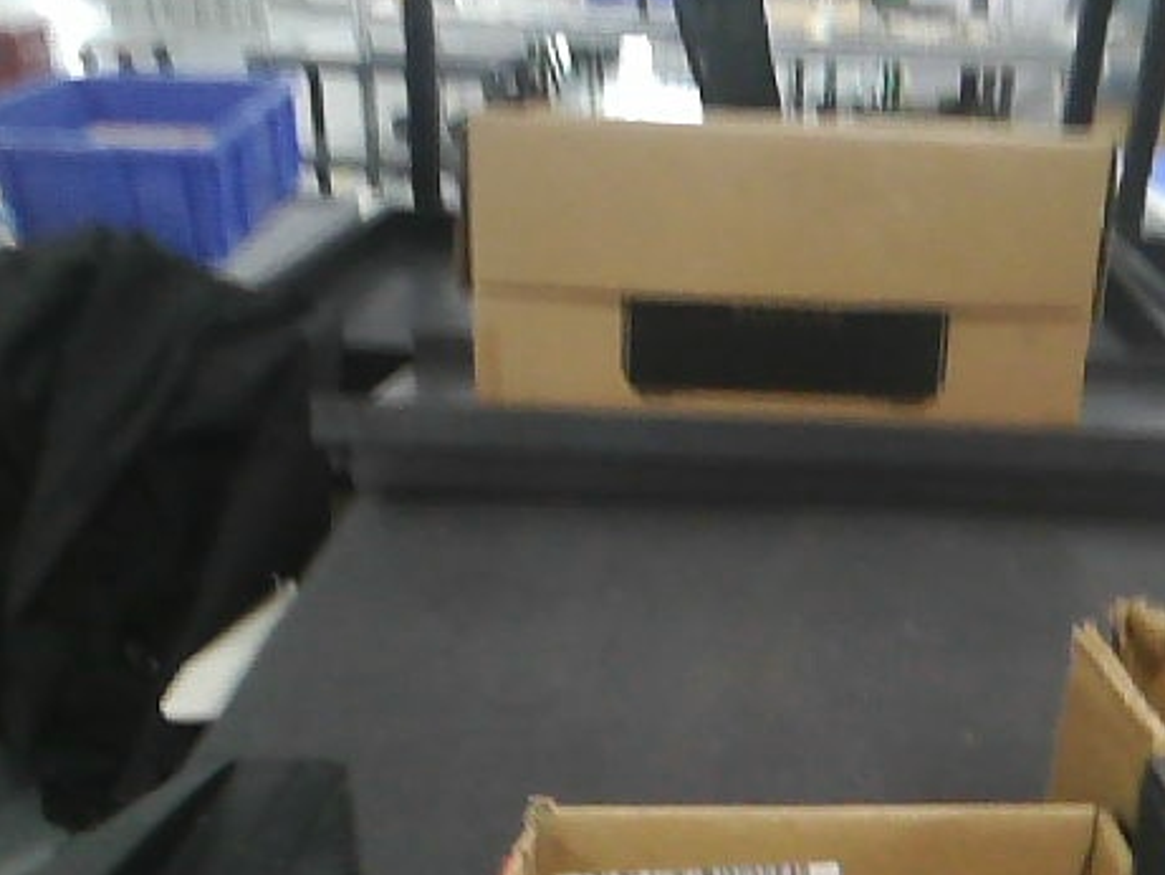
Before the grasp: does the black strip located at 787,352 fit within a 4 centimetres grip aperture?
No
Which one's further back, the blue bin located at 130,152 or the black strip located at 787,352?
blue bin
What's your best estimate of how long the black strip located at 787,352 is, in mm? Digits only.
238
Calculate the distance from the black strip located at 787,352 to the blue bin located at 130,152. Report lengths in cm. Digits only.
86.5
